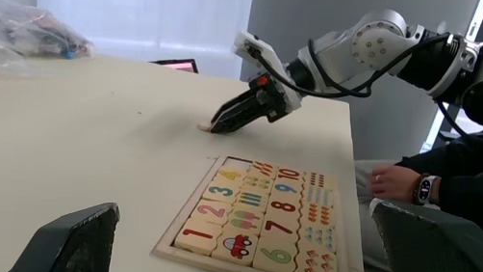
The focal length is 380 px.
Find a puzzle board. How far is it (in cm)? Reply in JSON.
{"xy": [261, 222], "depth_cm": 30.8}
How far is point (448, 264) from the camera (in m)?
0.07
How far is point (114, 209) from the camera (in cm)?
9.6
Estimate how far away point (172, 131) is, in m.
0.49
